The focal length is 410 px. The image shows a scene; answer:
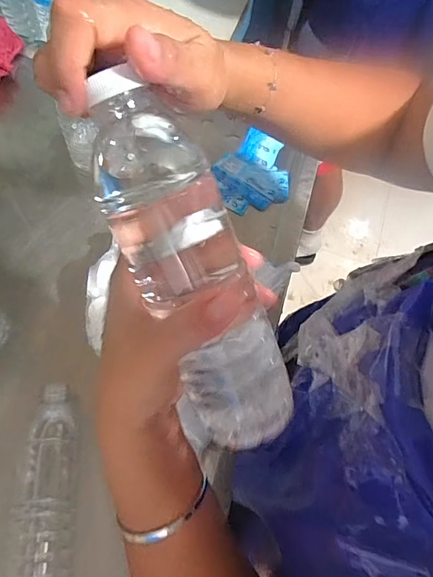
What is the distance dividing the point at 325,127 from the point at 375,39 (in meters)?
0.60

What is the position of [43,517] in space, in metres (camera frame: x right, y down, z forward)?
(-0.155, 0.199, 0.374)

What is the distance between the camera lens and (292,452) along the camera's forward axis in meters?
0.28

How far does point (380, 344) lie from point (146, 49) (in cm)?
18.3

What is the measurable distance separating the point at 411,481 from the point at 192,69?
0.21m

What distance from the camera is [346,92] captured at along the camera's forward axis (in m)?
0.31

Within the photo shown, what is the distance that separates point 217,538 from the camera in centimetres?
29.1

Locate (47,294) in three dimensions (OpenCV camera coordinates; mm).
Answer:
(-209, 4, 497)

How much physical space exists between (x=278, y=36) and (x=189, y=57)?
31.31 inches

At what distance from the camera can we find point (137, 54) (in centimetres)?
16.2

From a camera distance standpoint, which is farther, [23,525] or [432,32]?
[432,32]

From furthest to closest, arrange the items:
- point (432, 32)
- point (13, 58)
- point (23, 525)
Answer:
point (432, 32) → point (13, 58) → point (23, 525)

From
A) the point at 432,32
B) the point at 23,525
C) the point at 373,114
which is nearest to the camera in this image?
the point at 373,114

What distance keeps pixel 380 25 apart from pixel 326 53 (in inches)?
4.12

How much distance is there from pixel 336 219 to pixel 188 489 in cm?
142.2

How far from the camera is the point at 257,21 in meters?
0.81

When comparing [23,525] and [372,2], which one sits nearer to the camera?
[23,525]

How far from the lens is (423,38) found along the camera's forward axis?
77.9 centimetres

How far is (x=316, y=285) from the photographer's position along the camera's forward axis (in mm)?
1509

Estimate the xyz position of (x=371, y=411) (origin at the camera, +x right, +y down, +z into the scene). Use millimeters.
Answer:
(76, 60, 218)

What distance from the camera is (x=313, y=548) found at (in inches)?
9.19

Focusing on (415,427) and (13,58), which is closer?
(415,427)

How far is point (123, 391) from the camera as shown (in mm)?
211
